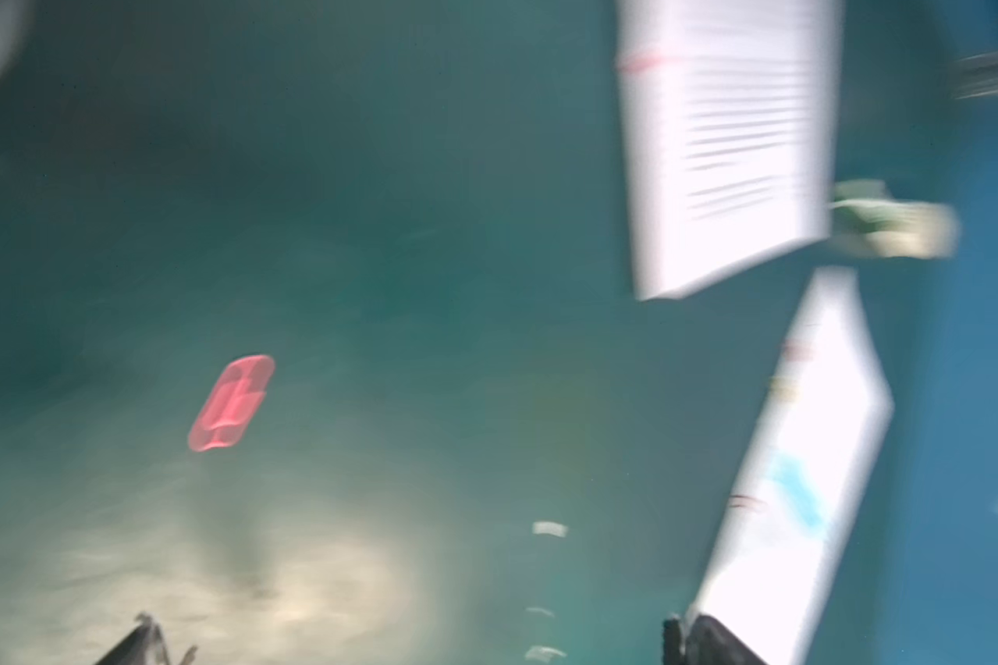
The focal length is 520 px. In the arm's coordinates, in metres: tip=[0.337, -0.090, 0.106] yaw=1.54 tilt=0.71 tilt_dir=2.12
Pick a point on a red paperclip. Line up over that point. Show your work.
Red paperclip: pixel (240, 388)
Where the gripper would land: (258, 478)
Gap right in the image ≈ -0.005 m
Gap up in the image ≈ 0.028 m
Image right, in the arm's axes = (cos(yaw), sin(yaw)) = (cos(1.54), sin(1.54)) = (0.031, 1.000)
Image up, in the arm's axes = (-sin(yaw), cos(yaw)) = (-1.000, 0.031)
Move = gap right × image right + gap up × image up = -0.005 × (0.031, 1.000) + 0.028 × (-1.000, 0.031) = (-0.028, -0.004) m
Target = tip + move = (0.337, -0.090) + (-0.028, -0.004) = (0.309, -0.094) m
Length of the move = √((-0.028)² + (-0.004)²) = 0.028 m
Already lined up (within 0.02 m)? 0.028 ≥ 0.02, so no
